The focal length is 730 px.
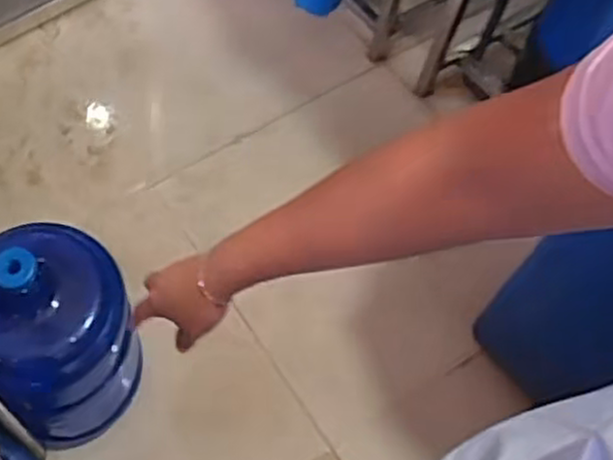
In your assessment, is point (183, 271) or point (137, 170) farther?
point (137, 170)

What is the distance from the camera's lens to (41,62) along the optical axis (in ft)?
5.26

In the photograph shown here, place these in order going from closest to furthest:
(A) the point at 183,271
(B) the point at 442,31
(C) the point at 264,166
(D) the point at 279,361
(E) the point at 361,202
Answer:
(E) the point at 361,202 → (A) the point at 183,271 → (D) the point at 279,361 → (C) the point at 264,166 → (B) the point at 442,31

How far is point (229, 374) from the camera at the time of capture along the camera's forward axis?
1.32 metres

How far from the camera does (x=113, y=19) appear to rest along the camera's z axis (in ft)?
5.57

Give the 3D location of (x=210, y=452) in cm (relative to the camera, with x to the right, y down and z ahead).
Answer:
(-17.3, 37.8, 128.8)

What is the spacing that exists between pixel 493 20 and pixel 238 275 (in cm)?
134.0

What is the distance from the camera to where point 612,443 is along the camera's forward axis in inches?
26.25

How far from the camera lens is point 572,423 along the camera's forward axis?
895 mm

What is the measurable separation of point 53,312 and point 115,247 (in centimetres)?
43.0

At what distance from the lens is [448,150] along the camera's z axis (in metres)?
0.46

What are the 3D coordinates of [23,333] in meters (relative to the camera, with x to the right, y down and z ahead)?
(-0.380, 0.140, 0.943)

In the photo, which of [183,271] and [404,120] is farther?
[404,120]

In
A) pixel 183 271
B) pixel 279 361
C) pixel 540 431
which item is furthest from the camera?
pixel 279 361

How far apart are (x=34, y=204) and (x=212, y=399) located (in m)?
0.54

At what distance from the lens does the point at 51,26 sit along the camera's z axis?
5.371 feet

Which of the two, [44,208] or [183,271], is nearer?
[183,271]

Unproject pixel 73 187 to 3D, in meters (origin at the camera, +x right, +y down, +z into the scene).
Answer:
(-0.489, -0.086, 1.470)

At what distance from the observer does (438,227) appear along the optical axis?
501 mm

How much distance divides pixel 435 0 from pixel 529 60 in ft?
0.85

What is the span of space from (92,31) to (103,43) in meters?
0.04

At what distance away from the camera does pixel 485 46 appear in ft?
5.72

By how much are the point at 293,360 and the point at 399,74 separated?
28.20 inches
